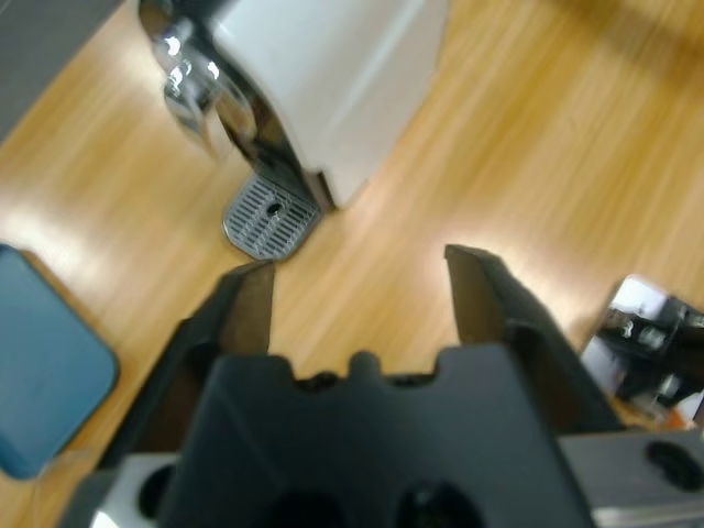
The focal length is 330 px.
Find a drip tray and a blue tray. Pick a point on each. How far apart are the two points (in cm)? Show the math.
Drip tray: at (267, 222), depth ≈ 32.6 cm
Blue tray: at (57, 369), depth ≈ 33.5 cm
Difference across the image ≈ 26.9 cm
Depth difference = 33.5 - 32.6 = 0.9 cm
Distance = √(difference across the image² + depth difference²) = √(26.9² + 0.9²) = 26.9 cm
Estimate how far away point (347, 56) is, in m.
0.194
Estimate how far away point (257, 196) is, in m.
0.331
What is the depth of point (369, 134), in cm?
28.5
